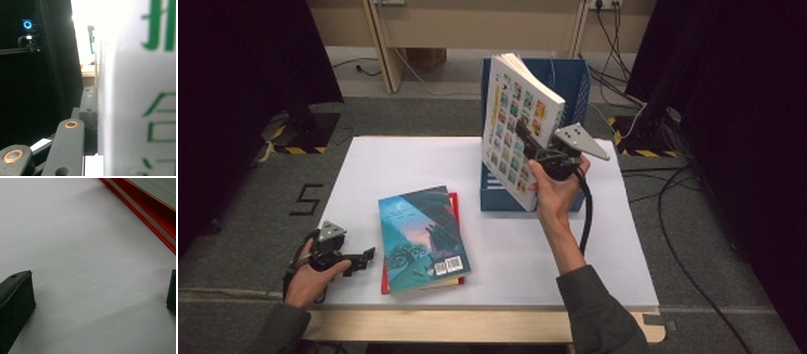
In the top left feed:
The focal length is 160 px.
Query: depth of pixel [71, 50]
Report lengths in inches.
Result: Somewhere near 59.9 inches.
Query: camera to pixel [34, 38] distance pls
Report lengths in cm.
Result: Close to 141.6 centimetres.
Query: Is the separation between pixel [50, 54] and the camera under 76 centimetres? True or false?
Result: False
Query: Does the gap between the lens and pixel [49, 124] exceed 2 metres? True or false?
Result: False
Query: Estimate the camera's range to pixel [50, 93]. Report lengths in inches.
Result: The depth is 62.8 inches.
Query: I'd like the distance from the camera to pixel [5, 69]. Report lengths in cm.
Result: 126.8 centimetres or so.
